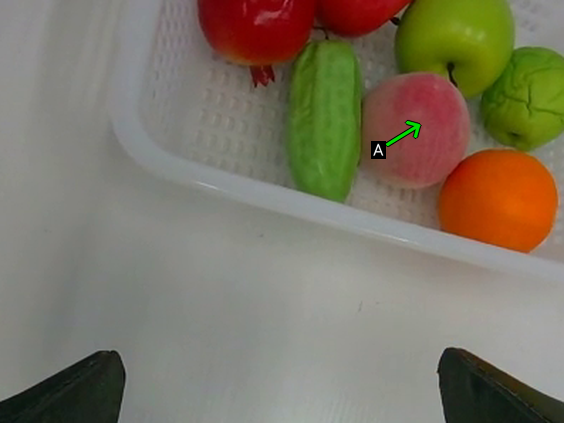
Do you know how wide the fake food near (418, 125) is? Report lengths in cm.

Approximately 6.8 centimetres.

